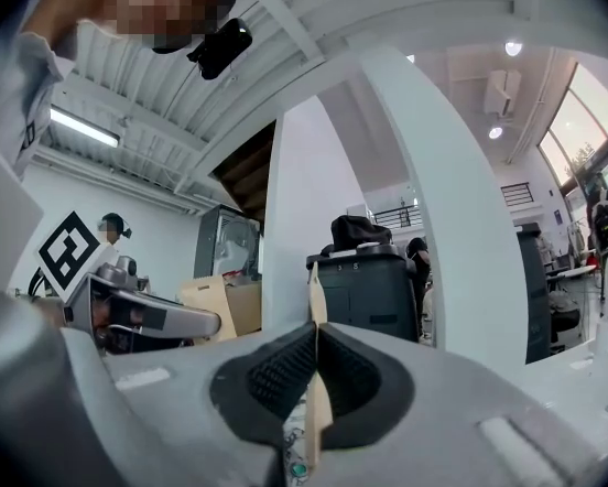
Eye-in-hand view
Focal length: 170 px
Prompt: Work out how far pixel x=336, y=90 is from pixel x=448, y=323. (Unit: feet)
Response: Approximately 18.0 feet.

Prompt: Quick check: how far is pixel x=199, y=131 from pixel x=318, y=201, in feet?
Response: Approximately 5.6 feet.

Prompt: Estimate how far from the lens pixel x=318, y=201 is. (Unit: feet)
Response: Approximately 5.0 feet.

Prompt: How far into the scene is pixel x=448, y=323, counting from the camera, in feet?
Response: Approximately 0.9 feet.

